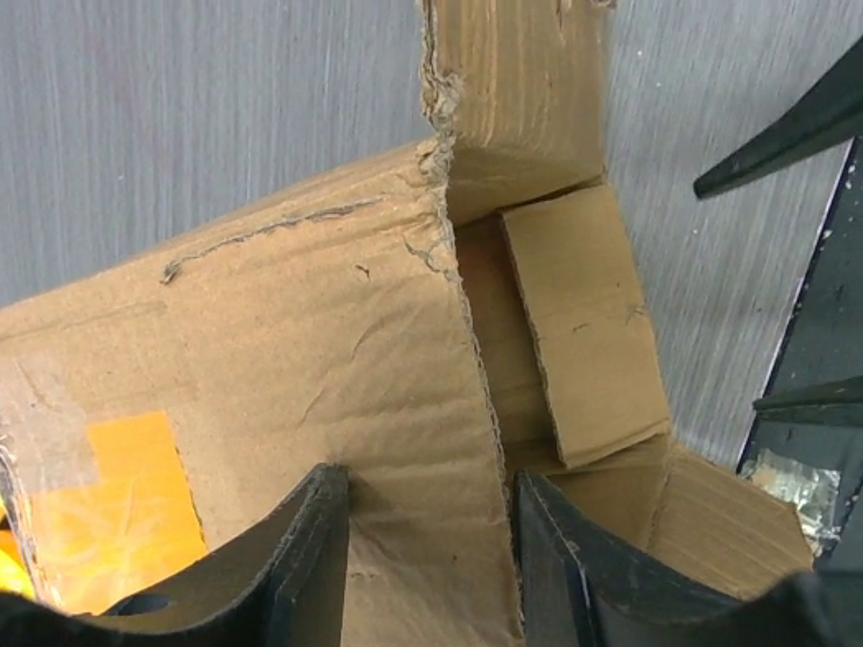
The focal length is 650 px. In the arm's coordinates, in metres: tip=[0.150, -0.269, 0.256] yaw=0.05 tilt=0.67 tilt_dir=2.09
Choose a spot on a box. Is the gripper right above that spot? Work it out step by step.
Box: pixel (422, 320)
Going straight down, the gripper lands at: (433, 478)
Gap right in the image ~ 0.002 m
Gap up in the image ~ 0.038 m
Image right, in the arm's axes = (cos(yaw), sin(yaw)) = (cos(0.05), sin(0.05)) = (0.999, 0.050)
Image up, in the arm's axes = (-sin(yaw), cos(yaw)) = (-0.050, 0.999)
Move = gap right * image right + gap up * image up = 0.002 * (0.999, 0.050) + 0.038 * (-0.050, 0.999) = (0.000, 0.038) m
Goal = tip + move = (0.150, -0.269) + (0.000, 0.038) = (0.150, -0.231) m
Distance to move = sqrt(0.000**2 + 0.038**2) = 0.038 m
Lined up (within 0.02 m)? 0.038 >= 0.02, so no
